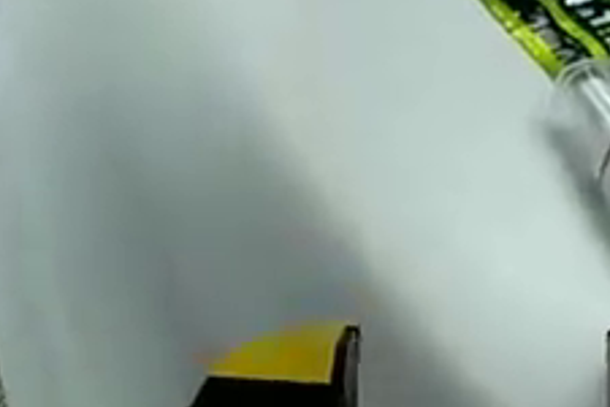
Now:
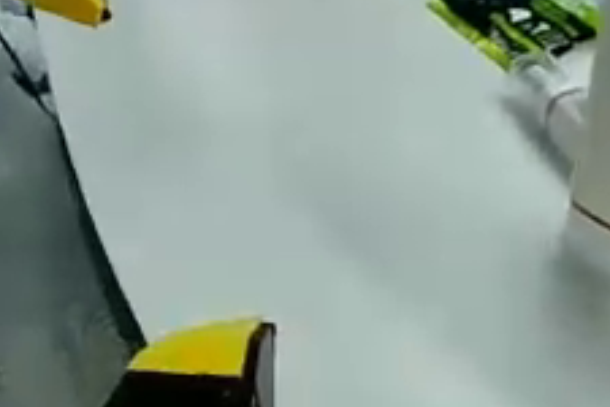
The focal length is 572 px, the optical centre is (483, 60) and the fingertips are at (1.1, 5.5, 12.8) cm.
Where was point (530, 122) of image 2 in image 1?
[580, 167]
